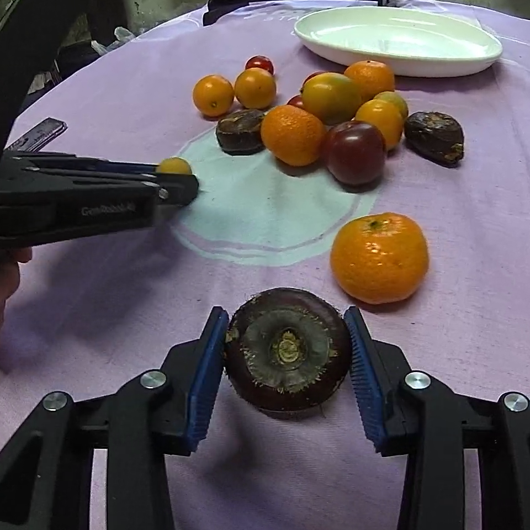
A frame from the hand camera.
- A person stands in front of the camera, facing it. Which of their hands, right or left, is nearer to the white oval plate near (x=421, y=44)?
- Left.
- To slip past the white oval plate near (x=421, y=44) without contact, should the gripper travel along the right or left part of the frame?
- Left.
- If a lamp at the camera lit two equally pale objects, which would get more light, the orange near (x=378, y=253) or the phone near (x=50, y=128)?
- The orange.
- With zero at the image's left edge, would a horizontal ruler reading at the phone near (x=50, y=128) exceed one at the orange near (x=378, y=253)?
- No.
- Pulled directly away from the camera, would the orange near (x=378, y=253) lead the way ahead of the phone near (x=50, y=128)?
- No.
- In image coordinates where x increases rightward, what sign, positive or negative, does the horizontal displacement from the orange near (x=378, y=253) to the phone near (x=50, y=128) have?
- Negative.
